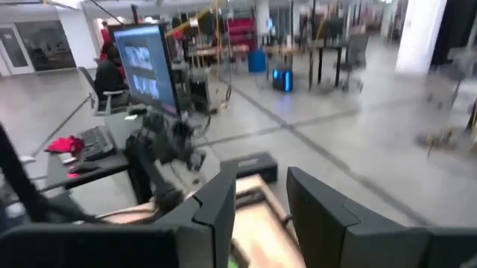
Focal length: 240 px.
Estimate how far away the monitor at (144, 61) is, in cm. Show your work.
True size ≈ 40.3 cm
Opposite edges: (137, 26), (155, 106)
Size in pixels = sqrt((155 - 137)^2 + (106 - 26)^2) = 82 px
Distance from the camera = focal length * true size / size in pixels = 240 * 40.3 / 82 = 118.0 cm
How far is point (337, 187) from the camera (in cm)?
239.6
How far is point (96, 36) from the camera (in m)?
4.73
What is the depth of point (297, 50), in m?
5.29
